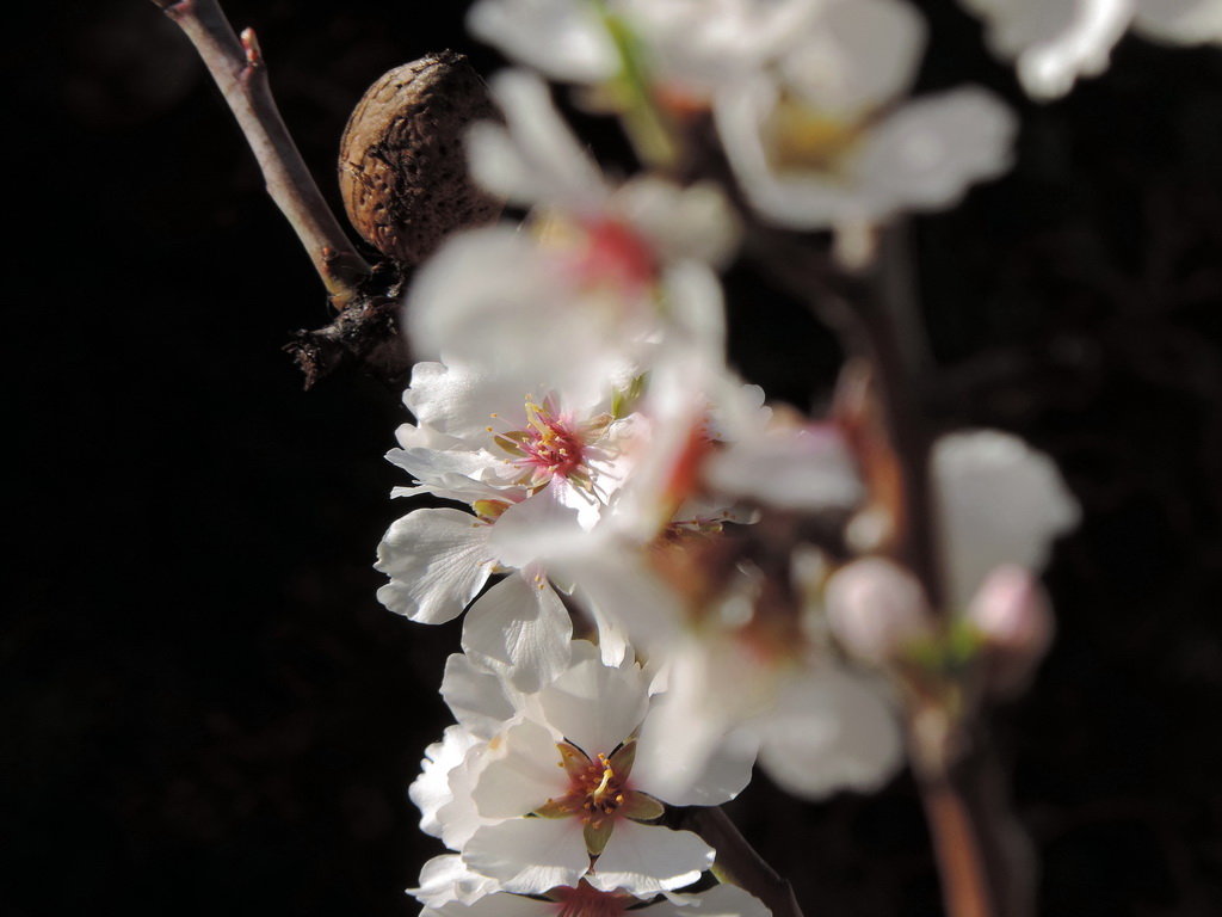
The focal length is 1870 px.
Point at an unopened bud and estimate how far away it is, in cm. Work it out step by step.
Pixel: (1011, 627)
Edge pixels: (1010, 696), (1012, 566)
Size in pixels = sqrt((1012 - 1010)**2 + (696 - 566)**2) = 130 px
True size ~ 1.3 cm
Depth = focal length * true size / size in pixels = 1870 * 1.3 / 130 = 18.7 cm
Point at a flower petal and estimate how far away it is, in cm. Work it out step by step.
Pixel: (649, 860)
Edge pixels: (594, 865), (713, 854)
Size in pixels = sqrt((713 - 594)**2 + (865 - 854)**2) = 120 px
True size ~ 1.8 cm
Depth = focal length * true size / size in pixels = 1870 * 1.8 / 120 = 28.1 cm
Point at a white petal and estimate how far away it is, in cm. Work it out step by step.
Pixel: (997, 506)
Edge pixels: (964, 607), (1000, 431)
Size in pixels = sqrt((1000 - 964)**2 + (607 - 431)**2) = 180 px
True size ~ 1.8 cm
Depth = focal length * true size / size in pixels = 1870 * 1.8 / 180 = 18.7 cm
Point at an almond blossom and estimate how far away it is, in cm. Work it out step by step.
Pixel: (569, 260)
Edge pixels: (438, 253), (721, 260)
Size in pixels = sqrt((721 - 438)**2 + (260 - 253)**2) = 283 px
True size ~ 2.8 cm
Depth = focal length * true size / size in pixels = 1870 * 2.8 / 283 = 18.5 cm
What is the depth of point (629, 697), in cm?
30.5
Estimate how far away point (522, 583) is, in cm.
31.3
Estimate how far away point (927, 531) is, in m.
0.184
